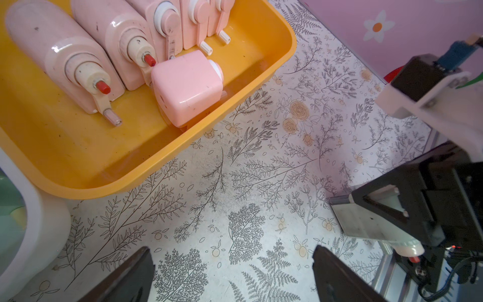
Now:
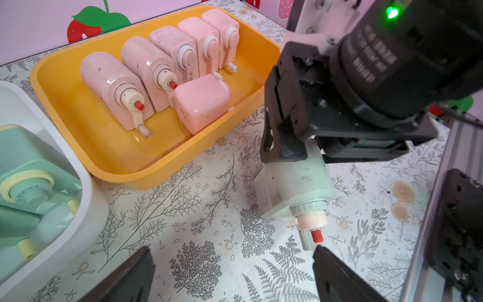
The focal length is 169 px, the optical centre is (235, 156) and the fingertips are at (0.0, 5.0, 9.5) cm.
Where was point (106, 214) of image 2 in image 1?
[68, 222]
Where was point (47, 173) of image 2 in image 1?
out of view
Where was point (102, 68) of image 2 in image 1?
[41, 27]
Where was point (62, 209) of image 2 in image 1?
[6, 221]
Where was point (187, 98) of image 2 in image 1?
[168, 83]
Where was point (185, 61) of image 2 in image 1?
[165, 26]
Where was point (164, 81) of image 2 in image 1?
[137, 54]
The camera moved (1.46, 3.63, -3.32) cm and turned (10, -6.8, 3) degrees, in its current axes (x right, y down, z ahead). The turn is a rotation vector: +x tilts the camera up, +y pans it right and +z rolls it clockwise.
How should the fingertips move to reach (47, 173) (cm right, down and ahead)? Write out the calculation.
Same point in image 1: out of view, so can't triangulate
Depth ~ 17.4 cm
Right of the camera ~ -19.4 cm
Down from the camera ~ 1.6 cm
From the fingertips = (right, down, depth) - fingertips = (-19.4, 1.6, 17.4) - (0.0, 5.0, 9.5) = (-19.4, -3.4, 7.9) cm
Between the fingers? no
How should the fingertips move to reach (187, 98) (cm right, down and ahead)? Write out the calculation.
Same point in image 1: (168, 83)
Lens distortion: small
Corrected for the turn = (168, 83) rotated by (-10, 6.8, -3) degrees = (191, 121)
Disparity in y = 121 - 98 = 23 px
Pixels from centre = 121 - 156 = -35 px
Depth = (focal length * move down - pixels from centre * move ahead) / disparity = (169 * 3.63 - (-35) * (-3.32)) / 23 = (613.47 - 116.2) / 23 = 497.27 / 23 = 21.6 cm
Right of the camera ~ -6.2 cm
Down from the camera ~ -7.0 cm
From the fingertips = (right, down, depth) - fingertips = (-6.2, -7.0, 21.6) - (0.0, 5.0, 9.5) = (-6.2, -12.0, 12.1) cm
Between the fingers? no
